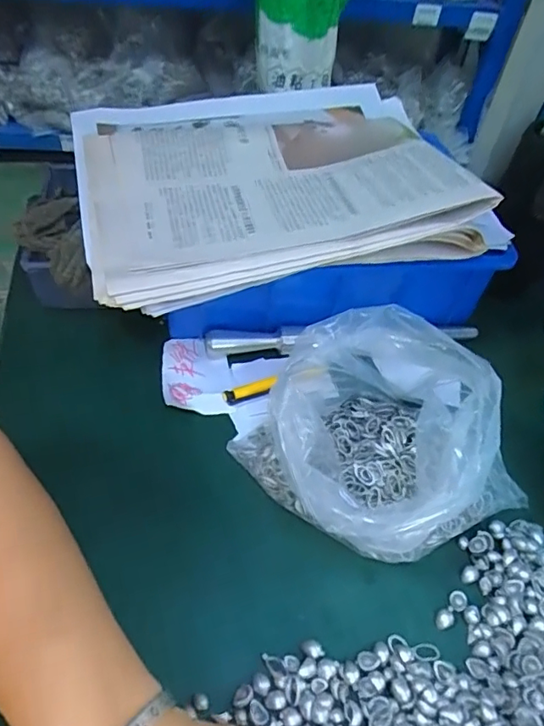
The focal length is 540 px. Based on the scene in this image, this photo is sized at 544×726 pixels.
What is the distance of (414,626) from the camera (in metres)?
0.323

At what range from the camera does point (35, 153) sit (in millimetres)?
2345

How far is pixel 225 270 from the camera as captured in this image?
35.8cm

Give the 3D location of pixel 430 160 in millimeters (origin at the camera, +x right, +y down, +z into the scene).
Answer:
(121, -154, 409)

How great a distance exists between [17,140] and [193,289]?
8.313 ft

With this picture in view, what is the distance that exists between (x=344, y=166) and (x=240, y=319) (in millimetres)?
152

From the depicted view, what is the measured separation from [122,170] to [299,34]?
1055 mm

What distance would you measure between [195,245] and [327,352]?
119mm

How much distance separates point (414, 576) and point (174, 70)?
2.077m

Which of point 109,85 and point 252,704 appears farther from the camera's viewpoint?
point 109,85

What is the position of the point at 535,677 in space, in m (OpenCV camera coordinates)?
(0.145, 0.172, 0.294)

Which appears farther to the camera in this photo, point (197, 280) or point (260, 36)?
point (260, 36)

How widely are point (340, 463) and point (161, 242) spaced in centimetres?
19.8

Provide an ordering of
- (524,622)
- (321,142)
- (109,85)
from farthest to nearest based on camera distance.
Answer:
(109,85)
(321,142)
(524,622)

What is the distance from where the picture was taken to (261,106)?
52.1 cm

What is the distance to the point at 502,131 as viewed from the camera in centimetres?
45.6

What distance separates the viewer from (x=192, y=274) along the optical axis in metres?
0.352

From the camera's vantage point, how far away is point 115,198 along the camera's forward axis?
1.366 ft

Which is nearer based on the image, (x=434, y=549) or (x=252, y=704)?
(x=252, y=704)

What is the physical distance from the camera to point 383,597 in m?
0.334

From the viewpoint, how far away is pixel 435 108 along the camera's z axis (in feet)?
5.794

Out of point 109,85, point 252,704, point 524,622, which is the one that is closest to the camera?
point 252,704

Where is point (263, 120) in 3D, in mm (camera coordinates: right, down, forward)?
(-8, -229, 505)
